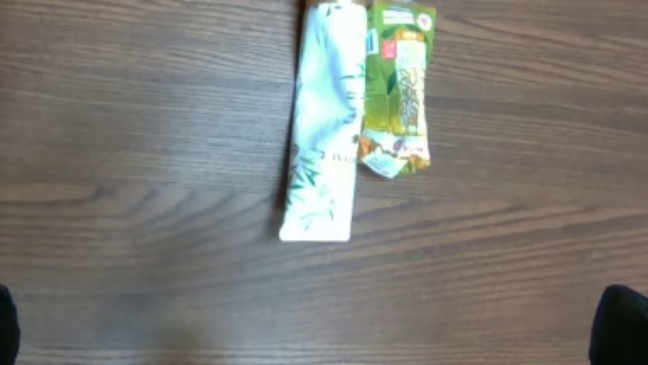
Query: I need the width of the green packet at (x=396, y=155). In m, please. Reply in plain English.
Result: I'd put it at 0.044 meters.
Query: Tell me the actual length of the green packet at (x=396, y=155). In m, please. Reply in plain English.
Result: 0.140 meters or so.
